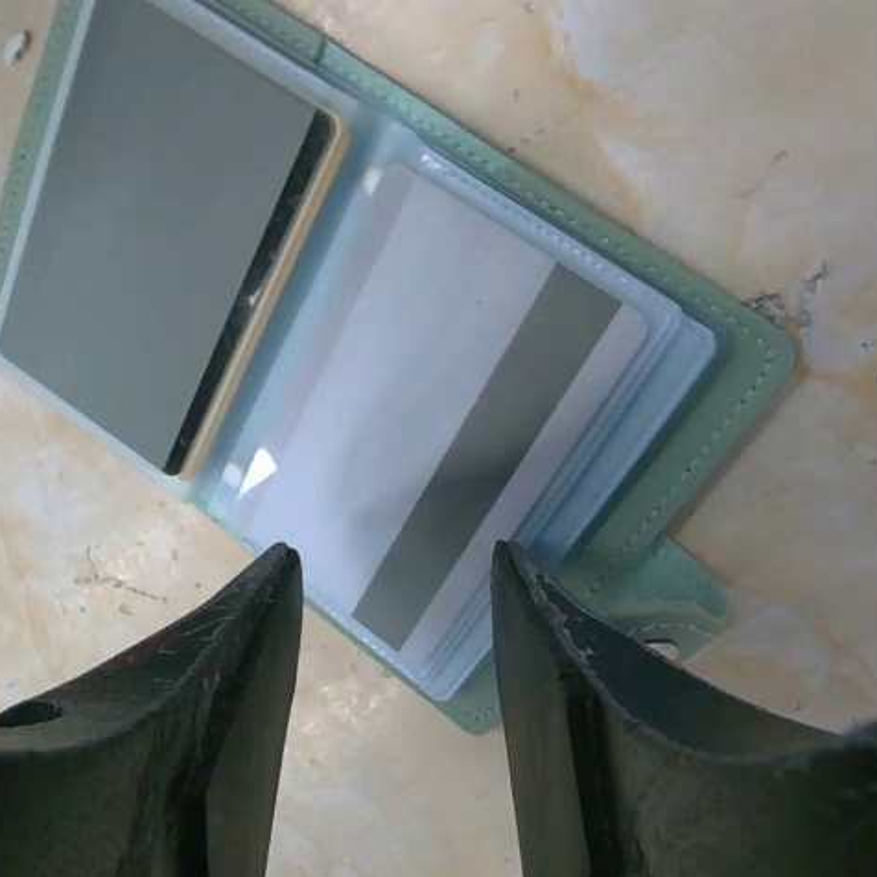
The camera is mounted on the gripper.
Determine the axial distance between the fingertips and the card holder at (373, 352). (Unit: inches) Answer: about 1.2in
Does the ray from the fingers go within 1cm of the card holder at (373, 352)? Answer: no
